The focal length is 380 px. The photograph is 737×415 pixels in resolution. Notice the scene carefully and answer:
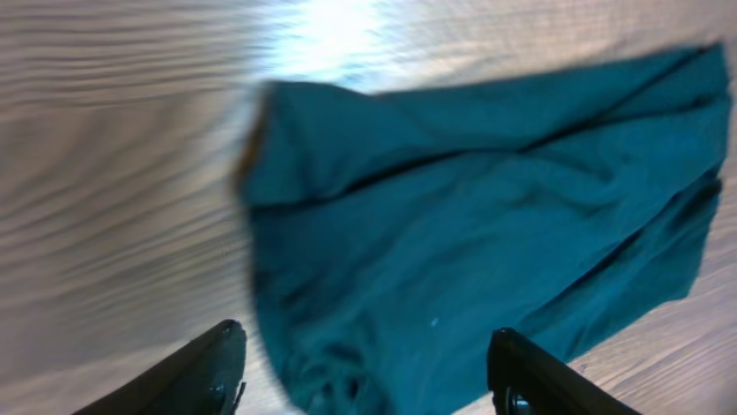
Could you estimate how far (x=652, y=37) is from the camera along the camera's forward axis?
0.239 m

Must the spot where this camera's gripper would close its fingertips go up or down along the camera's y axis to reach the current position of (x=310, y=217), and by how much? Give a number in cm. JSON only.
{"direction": "up", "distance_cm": 2.9}

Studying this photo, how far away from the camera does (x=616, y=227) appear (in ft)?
0.792

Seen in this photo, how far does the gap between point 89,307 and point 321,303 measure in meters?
0.116

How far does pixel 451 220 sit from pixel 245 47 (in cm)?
13.5

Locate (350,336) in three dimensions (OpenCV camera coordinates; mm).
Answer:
(-11, 72, 210)

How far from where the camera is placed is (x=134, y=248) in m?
0.184

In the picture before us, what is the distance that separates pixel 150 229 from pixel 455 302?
0.167 m

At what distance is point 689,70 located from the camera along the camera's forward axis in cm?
24.6

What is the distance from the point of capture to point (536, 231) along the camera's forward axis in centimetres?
22.1

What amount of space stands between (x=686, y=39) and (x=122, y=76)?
0.335 meters

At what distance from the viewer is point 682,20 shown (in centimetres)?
24.2

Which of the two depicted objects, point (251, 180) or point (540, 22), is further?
point (540, 22)

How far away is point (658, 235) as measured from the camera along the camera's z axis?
0.871 feet

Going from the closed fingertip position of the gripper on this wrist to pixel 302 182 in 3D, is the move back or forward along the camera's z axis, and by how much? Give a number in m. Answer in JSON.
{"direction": "forward", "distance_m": 0.089}

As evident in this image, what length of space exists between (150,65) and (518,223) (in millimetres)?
203

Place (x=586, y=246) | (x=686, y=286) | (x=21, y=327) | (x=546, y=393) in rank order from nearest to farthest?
(x=546, y=393) < (x=21, y=327) < (x=586, y=246) < (x=686, y=286)

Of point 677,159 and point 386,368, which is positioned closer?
point 386,368

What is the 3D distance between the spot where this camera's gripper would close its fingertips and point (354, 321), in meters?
0.116

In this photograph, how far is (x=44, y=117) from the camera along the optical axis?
0.157 meters

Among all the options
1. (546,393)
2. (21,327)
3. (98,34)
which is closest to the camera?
(546,393)

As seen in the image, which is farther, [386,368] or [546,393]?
[386,368]

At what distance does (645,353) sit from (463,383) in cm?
21.0

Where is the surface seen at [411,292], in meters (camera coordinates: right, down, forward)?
(0.023, 0.047, 0.210)

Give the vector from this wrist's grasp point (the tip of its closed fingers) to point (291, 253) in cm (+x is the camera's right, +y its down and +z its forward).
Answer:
(-4.0, -1.0, 10.0)

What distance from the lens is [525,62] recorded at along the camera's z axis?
217mm

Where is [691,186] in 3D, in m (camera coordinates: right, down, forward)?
(0.228, -0.016, 0.263)
